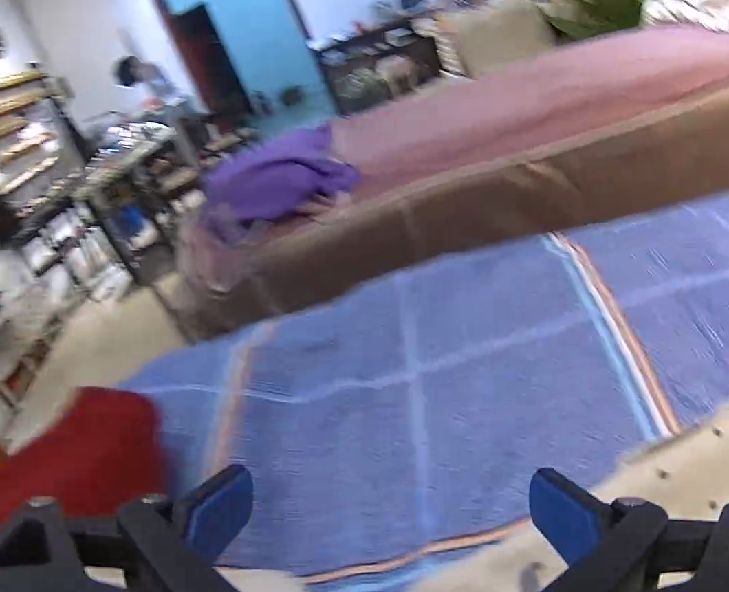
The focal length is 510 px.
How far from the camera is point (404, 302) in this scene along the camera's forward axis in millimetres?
447

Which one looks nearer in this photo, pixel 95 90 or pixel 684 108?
pixel 684 108

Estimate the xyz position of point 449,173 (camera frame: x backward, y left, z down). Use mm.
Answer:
(-795, -133, -197)

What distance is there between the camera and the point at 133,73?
14.049ft

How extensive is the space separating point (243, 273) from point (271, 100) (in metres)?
4.409

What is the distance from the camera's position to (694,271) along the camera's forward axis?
358 millimetres

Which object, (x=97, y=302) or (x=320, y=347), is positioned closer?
(x=320, y=347)

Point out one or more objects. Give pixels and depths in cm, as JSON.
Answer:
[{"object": "mauve bed", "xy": [556, 93], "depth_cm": 89.7}, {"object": "deep red garment", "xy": [60, 458], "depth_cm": 25.0}]

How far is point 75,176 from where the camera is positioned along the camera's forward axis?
12.531 feet

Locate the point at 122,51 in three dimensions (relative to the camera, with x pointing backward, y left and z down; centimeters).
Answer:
(-419.6, 236.3, -244.2)

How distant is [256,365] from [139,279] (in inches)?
116.89

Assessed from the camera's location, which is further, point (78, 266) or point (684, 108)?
point (78, 266)

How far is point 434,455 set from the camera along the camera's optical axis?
32.2 centimetres

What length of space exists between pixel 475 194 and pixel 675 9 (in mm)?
1197

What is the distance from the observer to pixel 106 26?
4.053 metres

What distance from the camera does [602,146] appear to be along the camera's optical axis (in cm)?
76.9

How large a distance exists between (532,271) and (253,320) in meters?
0.545

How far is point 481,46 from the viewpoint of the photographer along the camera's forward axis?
227.0 centimetres
